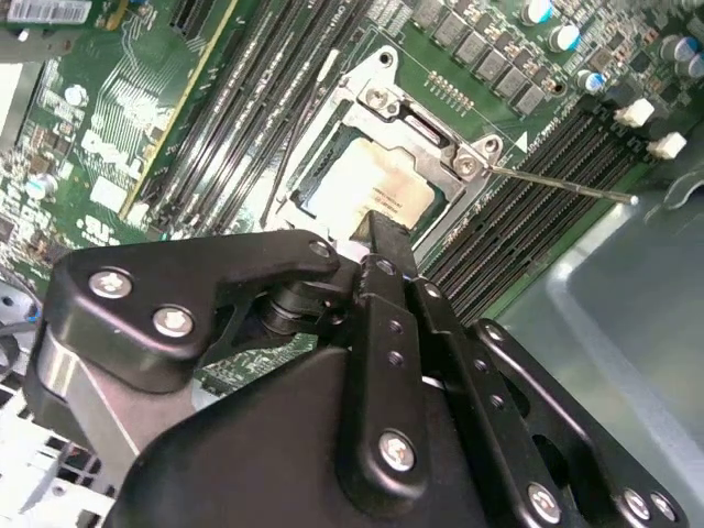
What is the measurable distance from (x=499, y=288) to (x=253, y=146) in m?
0.13

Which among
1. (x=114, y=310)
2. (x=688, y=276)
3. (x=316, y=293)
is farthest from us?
(x=688, y=276)

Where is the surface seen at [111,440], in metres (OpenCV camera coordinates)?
(-0.035, 0.026, 0.063)

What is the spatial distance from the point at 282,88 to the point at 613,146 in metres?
0.14

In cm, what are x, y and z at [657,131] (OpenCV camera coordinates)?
(11.7, -5.0, 16.4)

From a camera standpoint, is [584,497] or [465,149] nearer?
[584,497]

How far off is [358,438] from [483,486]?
25mm

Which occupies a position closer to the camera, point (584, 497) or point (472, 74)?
point (584, 497)

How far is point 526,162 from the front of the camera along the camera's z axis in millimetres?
186

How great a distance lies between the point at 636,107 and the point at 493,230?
7.1 cm

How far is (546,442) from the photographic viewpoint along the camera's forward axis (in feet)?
0.33

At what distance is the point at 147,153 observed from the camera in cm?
18.7

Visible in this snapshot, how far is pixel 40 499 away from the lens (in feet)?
0.56

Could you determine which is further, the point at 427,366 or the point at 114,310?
the point at 427,366

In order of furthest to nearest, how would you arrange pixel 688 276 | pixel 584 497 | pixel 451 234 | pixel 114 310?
pixel 451 234, pixel 688 276, pixel 584 497, pixel 114 310

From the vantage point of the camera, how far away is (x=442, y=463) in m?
0.07

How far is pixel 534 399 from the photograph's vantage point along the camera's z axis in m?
0.10

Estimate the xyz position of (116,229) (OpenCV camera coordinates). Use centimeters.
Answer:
(-11.0, -1.5, 20.3)

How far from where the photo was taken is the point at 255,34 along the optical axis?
0.16 metres

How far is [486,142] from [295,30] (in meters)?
0.09

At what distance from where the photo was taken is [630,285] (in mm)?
172

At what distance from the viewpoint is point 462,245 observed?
0.20m

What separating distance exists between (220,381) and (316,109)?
158 mm
